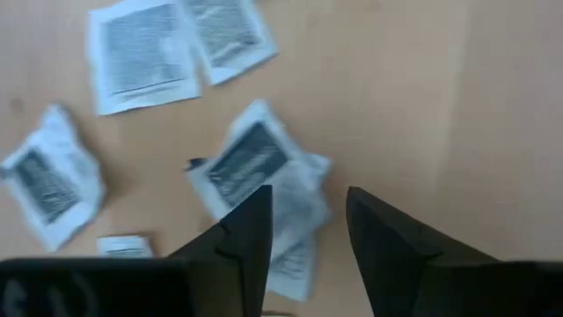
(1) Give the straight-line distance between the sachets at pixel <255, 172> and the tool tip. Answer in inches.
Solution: About 1 in.
